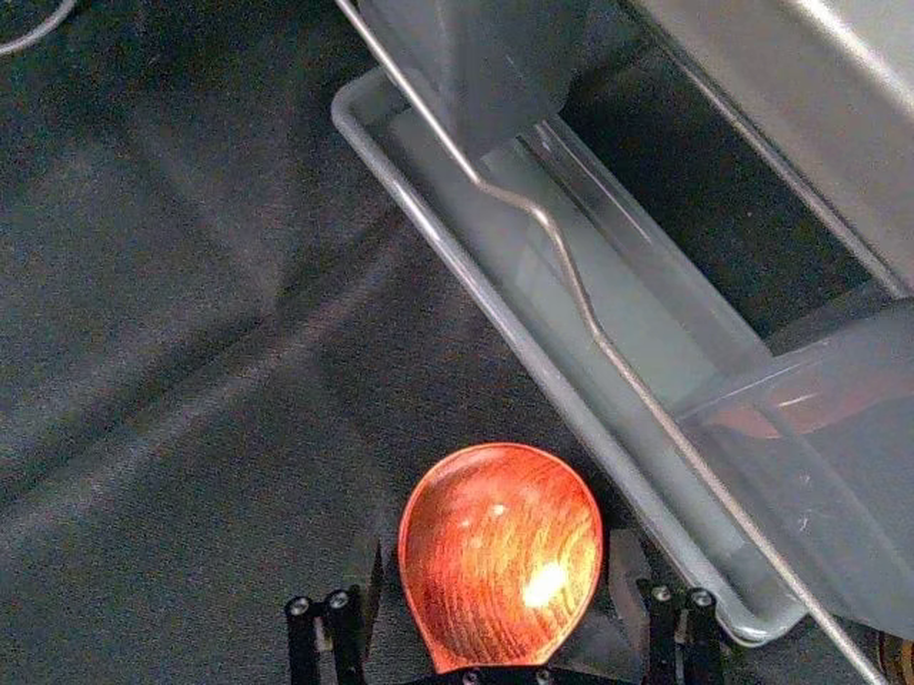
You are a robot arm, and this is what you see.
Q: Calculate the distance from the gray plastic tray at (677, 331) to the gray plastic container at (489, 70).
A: roughly 4.5 inches
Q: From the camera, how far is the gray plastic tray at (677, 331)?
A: It's about 8.0 inches away.
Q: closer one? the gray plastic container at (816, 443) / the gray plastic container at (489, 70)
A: the gray plastic container at (816, 443)
